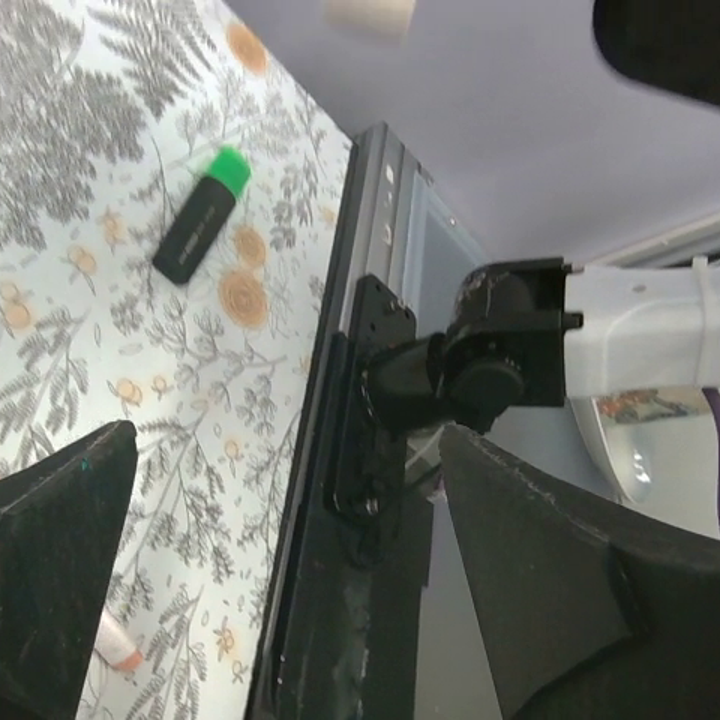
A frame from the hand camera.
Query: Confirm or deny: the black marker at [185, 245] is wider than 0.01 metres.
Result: yes
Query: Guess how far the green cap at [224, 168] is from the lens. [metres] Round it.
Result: roughly 0.36 metres
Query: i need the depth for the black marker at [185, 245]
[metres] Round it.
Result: roughly 0.32 metres
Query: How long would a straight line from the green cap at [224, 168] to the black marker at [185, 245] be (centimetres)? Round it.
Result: roughly 7 centimetres
